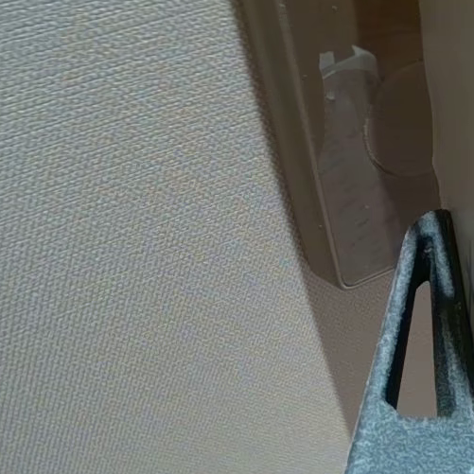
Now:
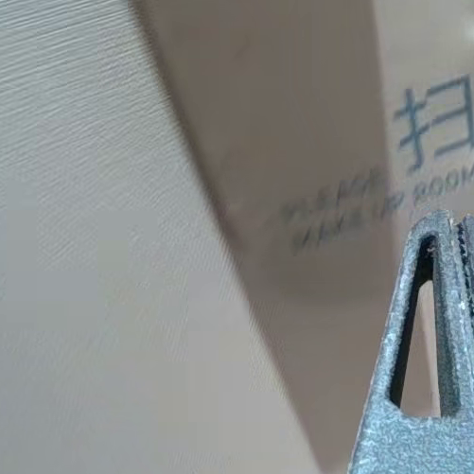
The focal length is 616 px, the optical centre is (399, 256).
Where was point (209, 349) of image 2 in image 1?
[266, 379]
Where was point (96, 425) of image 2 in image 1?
[139, 456]
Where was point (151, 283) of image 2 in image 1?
[212, 309]
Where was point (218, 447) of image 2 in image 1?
out of view
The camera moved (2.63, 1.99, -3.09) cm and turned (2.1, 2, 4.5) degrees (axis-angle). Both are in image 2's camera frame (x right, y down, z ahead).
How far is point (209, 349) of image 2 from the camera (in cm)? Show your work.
Same point in image 1: (266, 379)
Lens distortion: small
Without the rotation = (266, 379) rotated by (-2.1, -2, -4.5) degrees = (253, 415)
Parallax in y = 415 - 349 = 66 px
Pixels from centre = 415 - 256 = 159 px
Depth = (focal length · move down - pixels from centre · move ahead) / parallax = (616 · 1.99 - 159 · (-3.09)) / 66 = (1225.84 - (-491.31)) / 66 = 1717.15 / 66 = 26.0 cm
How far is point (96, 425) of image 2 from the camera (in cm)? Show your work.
Same point in image 1: (139, 456)
Lens distortion: small
Without the rotation = (139, 456) rotated by (-2.1, -2, -4.5) degrees = (128, 506)
Parallax in y = 506 - 425 = 81 px
Pixels from centre = 506 - 256 = 250 px
Depth = (focal length · move down - pixels from centre · move ahead) / parallax = (616 · 1.99 - 250 · (-3.09)) / 81 = (1225.84 - (-772.5)) / 81 = 1998.34 / 81 = 24.7 cm
